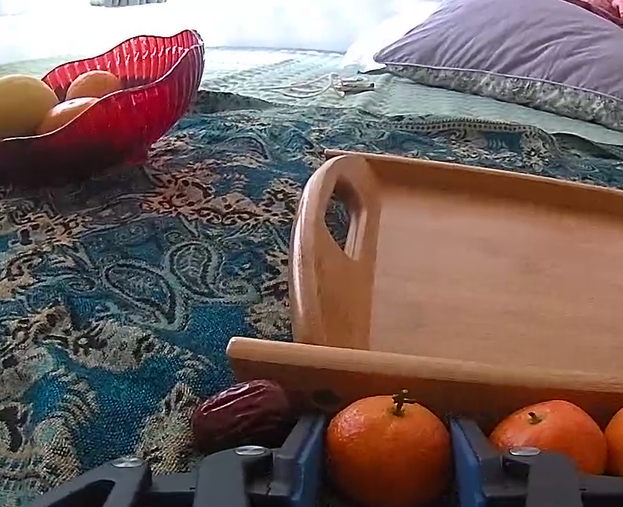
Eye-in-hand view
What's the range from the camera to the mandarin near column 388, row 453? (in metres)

0.125 metres.

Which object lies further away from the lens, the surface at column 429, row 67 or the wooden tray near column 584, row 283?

The surface at column 429, row 67.

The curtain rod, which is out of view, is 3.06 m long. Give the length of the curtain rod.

3.06 m

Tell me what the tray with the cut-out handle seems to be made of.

The tray seems to be made of light brown wood.

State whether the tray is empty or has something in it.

The part of the tray that can be seen is empty.

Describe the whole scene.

A gripper is at a small orange fruit, with more orange fruit and a wrinkled dark red item nearby, in front of a wooden tray. The tray rests on a blue-green paisley cloth, with a red bowl of fruit on the left. Behind them are a pale green quilted cover and a purple pillow.

